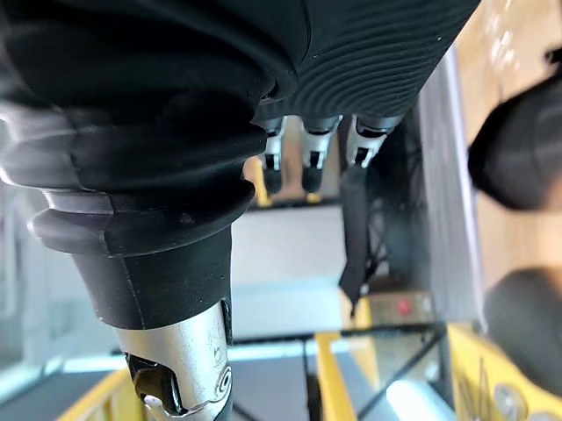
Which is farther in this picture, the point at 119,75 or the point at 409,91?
the point at 409,91

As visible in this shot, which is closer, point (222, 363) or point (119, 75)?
point (119, 75)

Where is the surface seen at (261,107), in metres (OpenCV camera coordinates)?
(-0.005, -0.039, 0.090)

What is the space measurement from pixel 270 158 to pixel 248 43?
0.10 metres

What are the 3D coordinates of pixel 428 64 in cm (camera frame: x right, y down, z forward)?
(4.0, -4.2, 7.0)

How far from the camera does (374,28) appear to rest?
55 millimetres

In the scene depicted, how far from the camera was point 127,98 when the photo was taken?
47 millimetres

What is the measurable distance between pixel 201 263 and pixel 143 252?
16mm

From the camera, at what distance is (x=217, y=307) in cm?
8.2

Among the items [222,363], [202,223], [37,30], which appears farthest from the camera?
[222,363]

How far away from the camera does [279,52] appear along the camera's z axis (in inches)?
2.15

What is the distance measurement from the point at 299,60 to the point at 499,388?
0.98m

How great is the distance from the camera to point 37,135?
50mm

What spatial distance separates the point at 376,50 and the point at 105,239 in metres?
0.07

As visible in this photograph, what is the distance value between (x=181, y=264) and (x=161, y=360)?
3.2 cm

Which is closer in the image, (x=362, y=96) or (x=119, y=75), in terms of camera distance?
(x=119, y=75)

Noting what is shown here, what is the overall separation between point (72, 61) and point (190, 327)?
0.07 m

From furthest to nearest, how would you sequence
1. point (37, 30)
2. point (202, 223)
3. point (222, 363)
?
point (222, 363), point (202, 223), point (37, 30)

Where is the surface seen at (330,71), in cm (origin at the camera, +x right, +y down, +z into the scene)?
(1.4, -3.8, 6.7)

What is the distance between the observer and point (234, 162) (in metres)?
0.06

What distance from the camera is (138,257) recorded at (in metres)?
0.06

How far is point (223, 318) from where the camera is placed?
0.09 metres

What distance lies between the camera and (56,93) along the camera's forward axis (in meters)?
0.04
